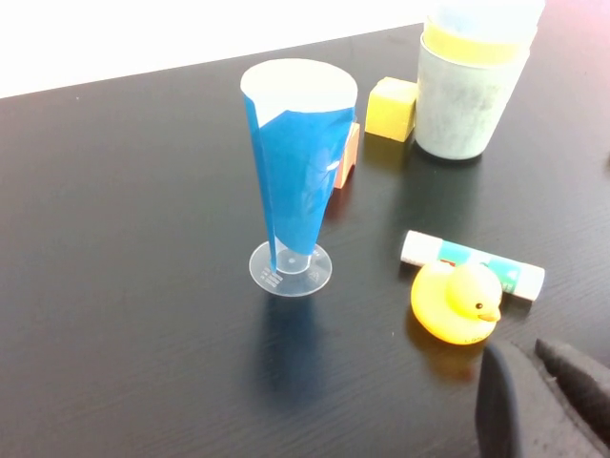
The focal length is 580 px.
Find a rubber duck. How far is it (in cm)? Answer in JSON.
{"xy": [456, 301], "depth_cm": 31.9}
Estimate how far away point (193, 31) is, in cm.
60.7
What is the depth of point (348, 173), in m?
0.454
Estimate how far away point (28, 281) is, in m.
0.352
